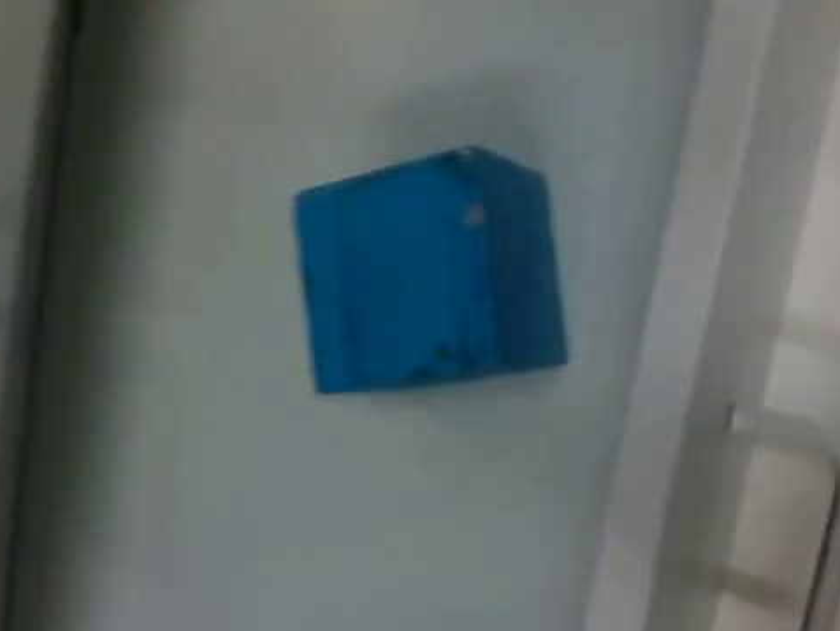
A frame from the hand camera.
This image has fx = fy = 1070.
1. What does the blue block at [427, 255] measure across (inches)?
About 2.7in
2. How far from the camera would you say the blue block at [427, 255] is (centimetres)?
About 24.8cm
